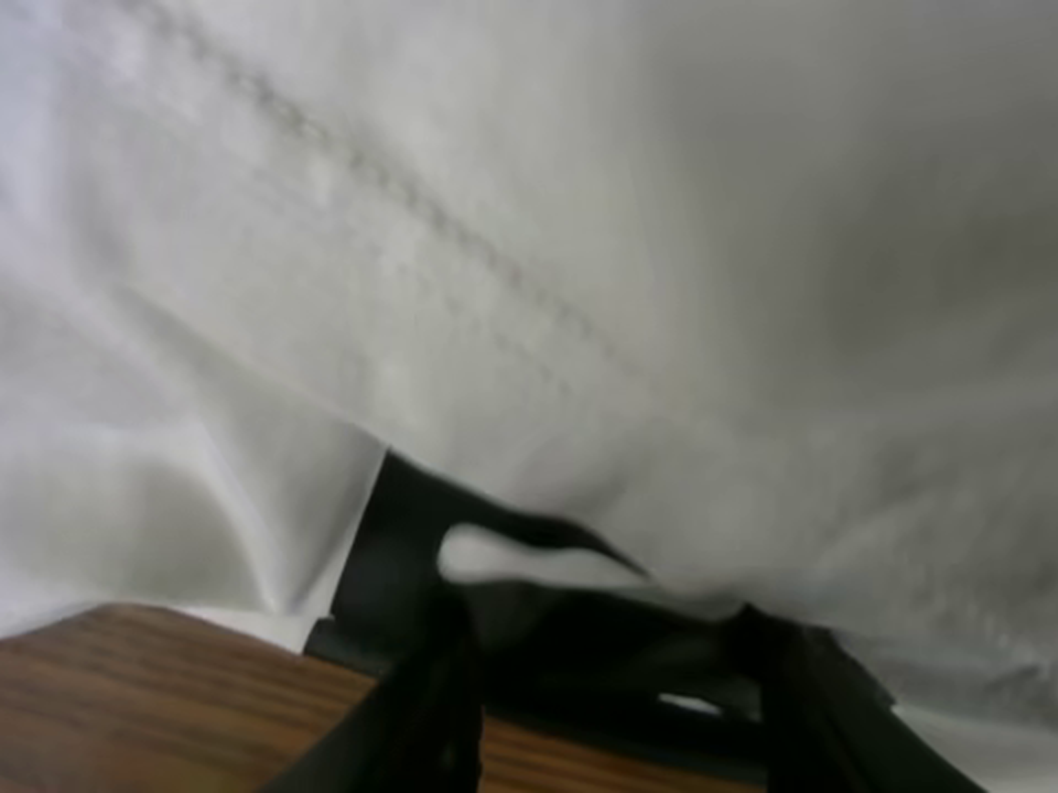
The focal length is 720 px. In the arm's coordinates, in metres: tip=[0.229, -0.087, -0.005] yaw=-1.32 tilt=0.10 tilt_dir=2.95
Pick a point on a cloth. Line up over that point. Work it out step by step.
Cloth: pixel (818, 285)
Spot straight below the gripper: (622, 612)
Gap right in the image ≈ 0.020 m
Gap up in the image ≈ 0.051 m
Image right, in the arm's axes = (cos(yaw), sin(yaw)) = (cos(-1.32), sin(-1.32)) = (0.248, -0.969)
Image up, in the arm's axes = (-sin(yaw), cos(yaw)) = (0.969, 0.248)
Move = gap right · image right + gap up · image up = 0.020 · (0.248, -0.969) + 0.051 · (0.969, 0.248) = (0.054, -0.007) m
Target = tip + move = (0.229, -0.087) + (0.054, -0.007) = (0.283, -0.094) m
Length of the move = √(0.054² + (-0.007)²) = 0.054 m
Lined up before the move (within 0.02 m)? 0.054 ≥ 0.02, so no
